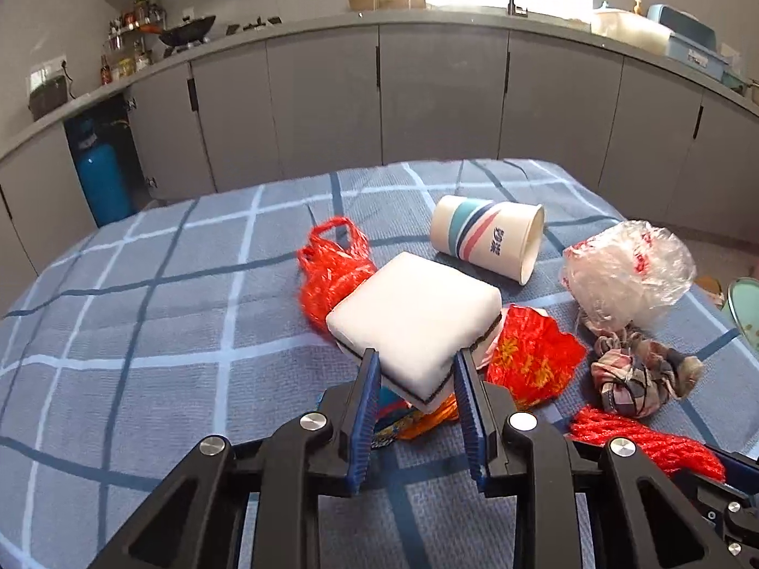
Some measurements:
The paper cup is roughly 5.4 cm across.
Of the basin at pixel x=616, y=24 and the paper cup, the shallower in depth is the paper cup.
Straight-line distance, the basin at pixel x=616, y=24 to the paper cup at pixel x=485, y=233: 121.1 cm.
